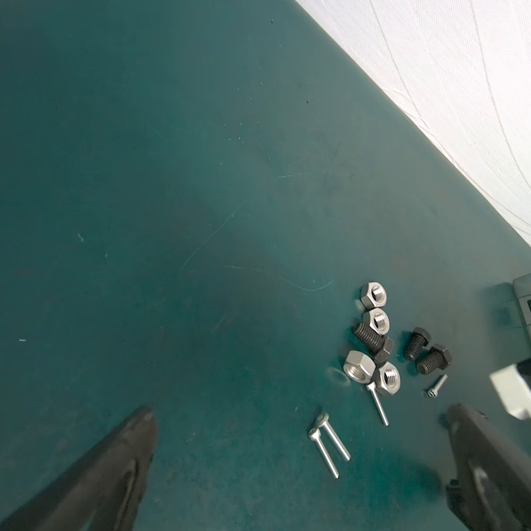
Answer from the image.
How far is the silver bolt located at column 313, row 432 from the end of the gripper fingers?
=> Approx. 143 mm
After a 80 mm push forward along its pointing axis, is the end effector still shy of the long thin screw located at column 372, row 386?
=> Yes
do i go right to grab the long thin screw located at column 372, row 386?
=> Yes
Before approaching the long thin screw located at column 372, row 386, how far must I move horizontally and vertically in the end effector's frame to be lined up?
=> Right by 65 mm, down by 121 mm
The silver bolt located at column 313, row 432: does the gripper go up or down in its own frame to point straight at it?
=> Down
